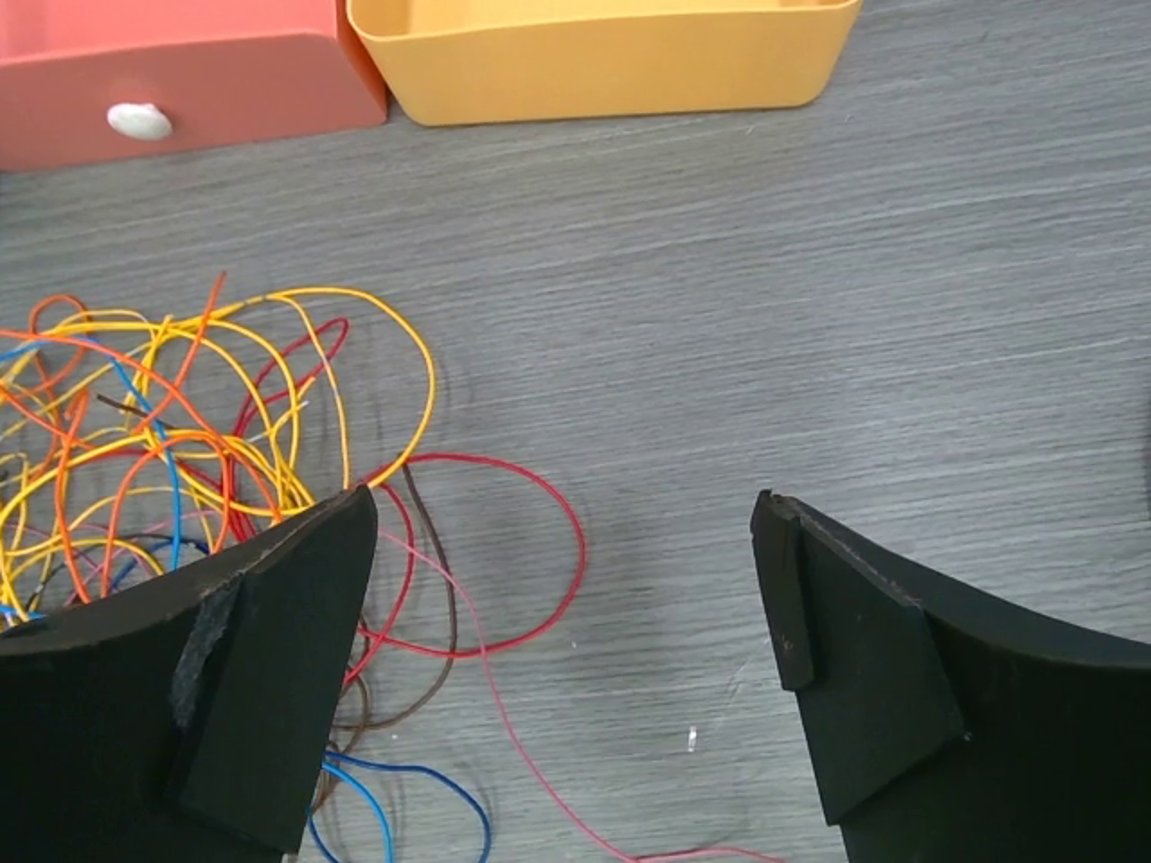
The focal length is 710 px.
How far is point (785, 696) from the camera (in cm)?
25.3
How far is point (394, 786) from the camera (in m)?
0.26
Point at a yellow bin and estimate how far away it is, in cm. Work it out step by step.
Location: (461, 62)
Edges: (374, 62), (835, 62)
Apparent size = 835 − 374 = 461 px
Actual size ≈ 17.1 cm
Distance = focal length × actual size ÷ apparent size = 710 × 17.1 ÷ 461 = 26.3 cm
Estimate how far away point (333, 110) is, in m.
0.29
